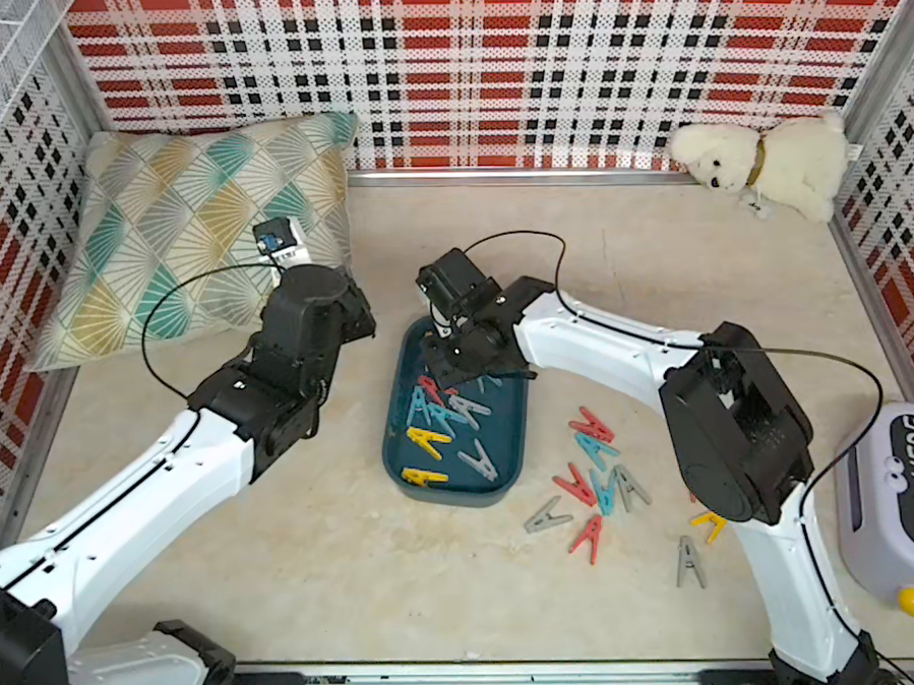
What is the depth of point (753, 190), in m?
1.192
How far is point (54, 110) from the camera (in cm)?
109.2
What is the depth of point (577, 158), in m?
1.275
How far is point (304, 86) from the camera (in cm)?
116.3
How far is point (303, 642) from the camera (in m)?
0.803
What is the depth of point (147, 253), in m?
0.939
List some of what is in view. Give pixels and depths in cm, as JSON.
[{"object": "white plush dog", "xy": [800, 168], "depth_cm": 115.9}, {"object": "teal clothespin", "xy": [607, 497], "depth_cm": 89.3}, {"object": "red clothespin bottom", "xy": [594, 531], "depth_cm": 86.5}, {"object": "red clothespin", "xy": [593, 425], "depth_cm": 95.3}, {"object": "teal clothespin", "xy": [595, 450], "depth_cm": 93.0}]
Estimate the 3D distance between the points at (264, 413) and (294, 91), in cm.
70.2
